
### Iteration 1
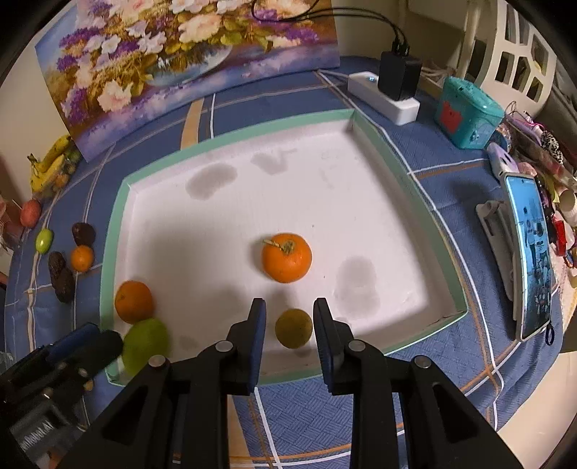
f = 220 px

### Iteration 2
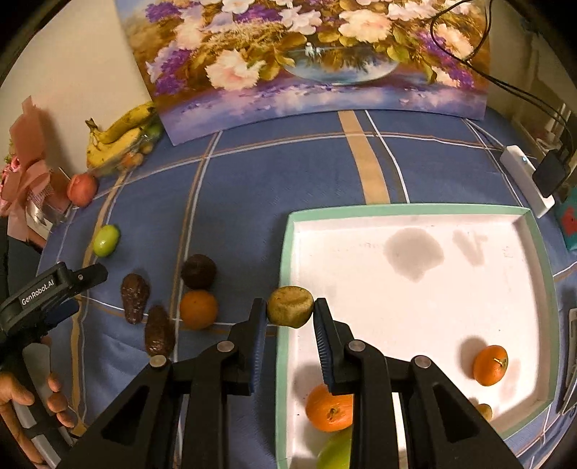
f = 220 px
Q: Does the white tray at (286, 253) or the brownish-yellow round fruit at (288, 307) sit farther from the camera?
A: the white tray
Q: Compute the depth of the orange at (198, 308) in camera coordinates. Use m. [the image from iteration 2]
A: 0.169 meters
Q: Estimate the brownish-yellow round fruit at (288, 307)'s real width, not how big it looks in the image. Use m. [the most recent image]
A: 0.024 meters
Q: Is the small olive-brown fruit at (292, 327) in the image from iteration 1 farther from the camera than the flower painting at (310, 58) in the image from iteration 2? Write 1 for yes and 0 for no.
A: 0
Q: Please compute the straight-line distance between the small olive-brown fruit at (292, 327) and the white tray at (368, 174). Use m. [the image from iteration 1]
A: 0.161 meters
